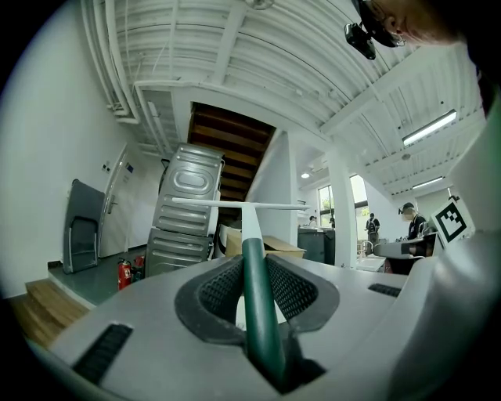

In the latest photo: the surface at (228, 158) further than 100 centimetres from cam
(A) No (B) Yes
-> B
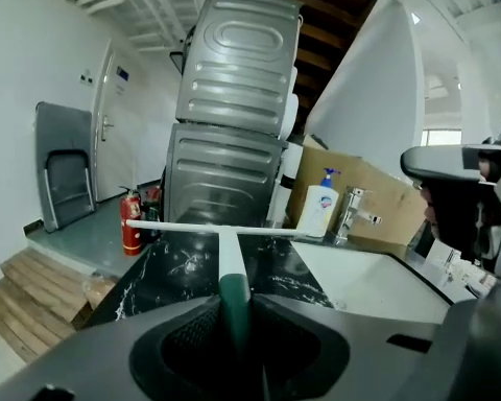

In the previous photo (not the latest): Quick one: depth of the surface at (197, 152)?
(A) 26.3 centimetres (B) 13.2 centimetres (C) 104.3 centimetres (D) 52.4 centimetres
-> C
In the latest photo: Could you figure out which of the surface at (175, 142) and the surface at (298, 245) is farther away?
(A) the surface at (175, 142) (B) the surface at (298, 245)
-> A
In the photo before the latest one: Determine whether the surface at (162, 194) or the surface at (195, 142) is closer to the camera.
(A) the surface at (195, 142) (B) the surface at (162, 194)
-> B
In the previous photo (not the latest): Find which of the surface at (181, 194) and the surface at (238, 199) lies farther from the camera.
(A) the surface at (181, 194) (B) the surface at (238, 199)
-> B
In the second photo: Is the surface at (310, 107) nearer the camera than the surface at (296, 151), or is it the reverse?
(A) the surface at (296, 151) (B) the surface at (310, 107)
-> A
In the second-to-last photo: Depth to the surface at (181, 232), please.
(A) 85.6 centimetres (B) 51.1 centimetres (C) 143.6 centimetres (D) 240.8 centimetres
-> A
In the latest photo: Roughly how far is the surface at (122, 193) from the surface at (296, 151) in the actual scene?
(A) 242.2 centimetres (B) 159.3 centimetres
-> A
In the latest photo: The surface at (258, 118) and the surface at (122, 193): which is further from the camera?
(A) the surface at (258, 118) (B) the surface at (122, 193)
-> B
